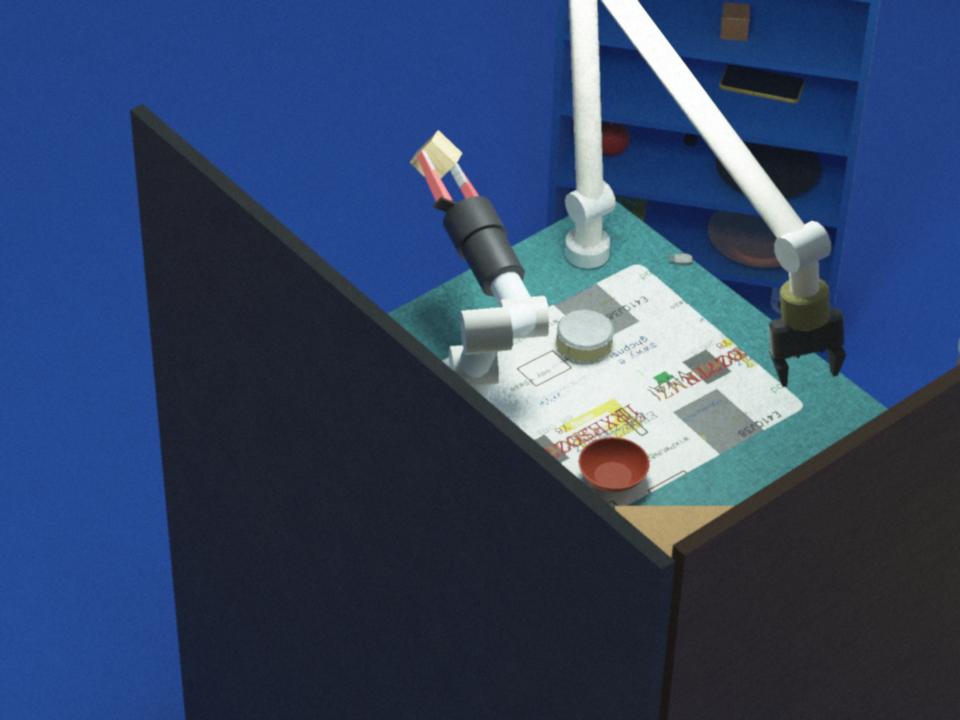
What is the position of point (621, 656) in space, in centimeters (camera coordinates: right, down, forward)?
(16.2, 33.9, 307.6)

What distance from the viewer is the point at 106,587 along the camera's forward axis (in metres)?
4.913

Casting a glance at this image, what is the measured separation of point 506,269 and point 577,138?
0.873ft

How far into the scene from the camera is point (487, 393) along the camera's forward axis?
3.808 metres

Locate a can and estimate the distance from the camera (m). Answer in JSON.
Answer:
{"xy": [584, 336], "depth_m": 3.985}

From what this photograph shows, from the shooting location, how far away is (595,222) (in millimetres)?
4099

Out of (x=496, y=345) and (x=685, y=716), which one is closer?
(x=685, y=716)

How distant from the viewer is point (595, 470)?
12.567 feet

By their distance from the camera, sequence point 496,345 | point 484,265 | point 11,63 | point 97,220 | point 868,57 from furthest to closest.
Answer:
point 11,63 > point 97,220 > point 868,57 > point 484,265 > point 496,345

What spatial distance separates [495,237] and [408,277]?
1.646m

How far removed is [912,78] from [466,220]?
2.394 meters

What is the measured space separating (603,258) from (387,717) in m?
0.851

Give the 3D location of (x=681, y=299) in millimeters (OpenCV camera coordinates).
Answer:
(307, -92, 4100)

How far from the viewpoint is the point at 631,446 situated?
3.836 metres

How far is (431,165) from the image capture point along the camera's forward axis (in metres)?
3.974

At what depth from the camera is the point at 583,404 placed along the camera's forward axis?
154.80 inches

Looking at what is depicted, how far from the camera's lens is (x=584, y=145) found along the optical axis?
4008 mm

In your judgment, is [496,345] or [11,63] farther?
[11,63]
